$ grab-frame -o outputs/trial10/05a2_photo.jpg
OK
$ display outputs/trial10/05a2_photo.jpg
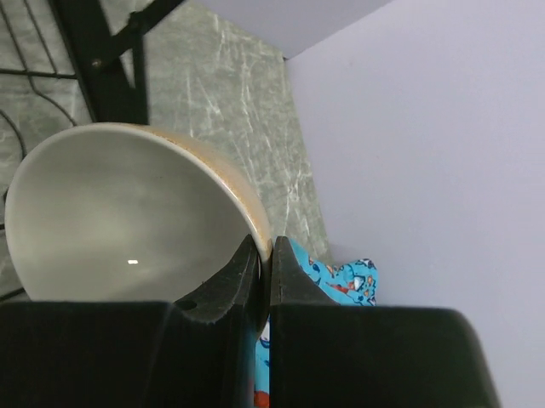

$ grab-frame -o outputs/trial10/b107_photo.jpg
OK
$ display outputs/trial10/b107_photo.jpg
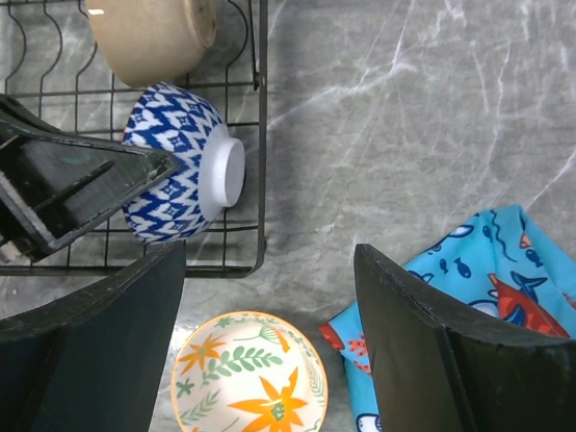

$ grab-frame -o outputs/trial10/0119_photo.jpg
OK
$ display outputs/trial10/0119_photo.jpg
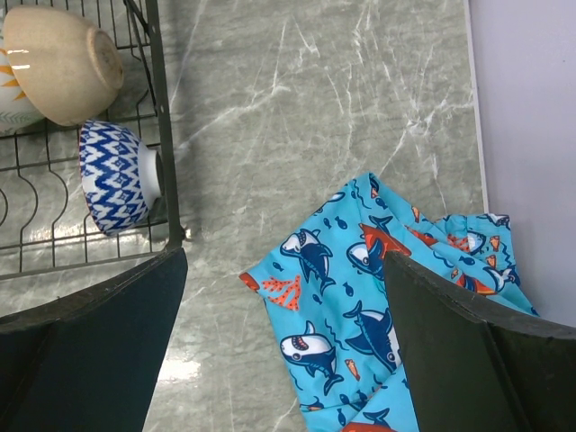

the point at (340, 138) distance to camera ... 44cm
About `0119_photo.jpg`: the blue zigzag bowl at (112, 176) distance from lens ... 31cm
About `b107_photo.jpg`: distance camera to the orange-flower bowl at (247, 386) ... 36cm
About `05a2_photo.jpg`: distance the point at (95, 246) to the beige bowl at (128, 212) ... 2cm
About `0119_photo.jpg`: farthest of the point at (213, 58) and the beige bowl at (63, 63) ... the point at (213, 58)
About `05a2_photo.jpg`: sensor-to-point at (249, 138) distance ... 43cm
